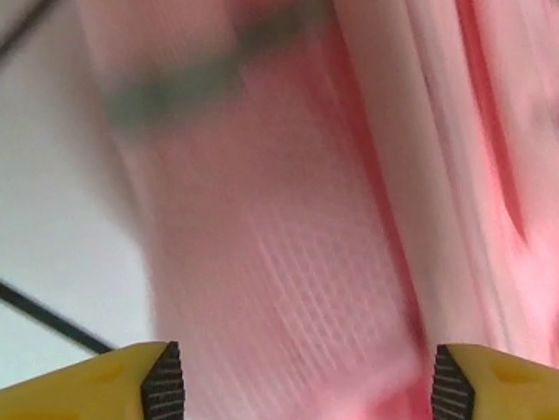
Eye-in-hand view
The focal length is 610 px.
- camera depth of the spot at pixel (524, 98) (inches): 4.8
- the spot at pixel (541, 152) depth (from camera) (inches): 5.0
- straight-line distance the spot at pixel (416, 325) to the spot at pixel (490, 325) (inches): 0.6
- measured depth of the spot at pixel (386, 266) (inches): 4.8
- the spot at pixel (541, 152) to the spot at pixel (386, 266) straight line (inches): 1.7
- distance from camera to the spot at pixel (416, 325) (inches): 4.9
- the spot at pixel (257, 369) z-depth (inches): 4.8
